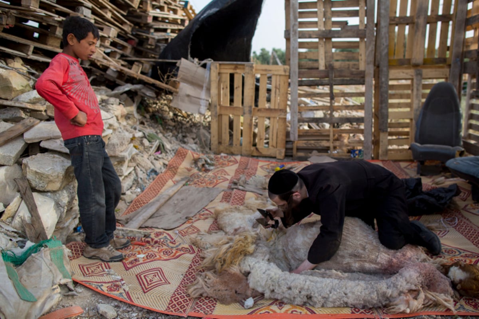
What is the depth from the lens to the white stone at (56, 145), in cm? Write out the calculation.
Edge pixels: (39, 144), (68, 150)
Real size parallel to the image plane ≈ 32.9 cm
Size in the image = √((68 - 39)² + (150 - 144)²) = 30 px
Focal length ≈ 370 px
Distance = focal length · real size / size in the image = 370 · 32.9 / 30 = 405.8 cm
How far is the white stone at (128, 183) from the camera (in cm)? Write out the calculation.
Edge pixels: (135, 173), (121, 190)
Real size parallel to the image plane ≈ 32.7 cm
Size in the image = √((135 - 121)² + (190 - 173)²) = 22 px
Distance = focal length · real size / size in the image = 370 · 32.7 / 22 = 550.0 cm
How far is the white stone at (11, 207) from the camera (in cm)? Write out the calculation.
Edge pixels: (19, 194), (2, 220)
Real size parallel to the image plane ≈ 30.0 cm
Size in the image = √((19 - 2)² + (220 - 194)²) = 31 px
Distance = focal length · real size / size in the image = 370 · 30.0 / 31 = 358.1 cm
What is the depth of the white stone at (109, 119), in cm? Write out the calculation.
Edge pixels: (104, 111), (104, 129)
Real size parallel to the image plane ≈ 26.4 cm
Size in the image = 129 - 111 = 18 px
Distance = focal length · real size / size in the image = 370 · 26.4 / 18 = 542.7 cm
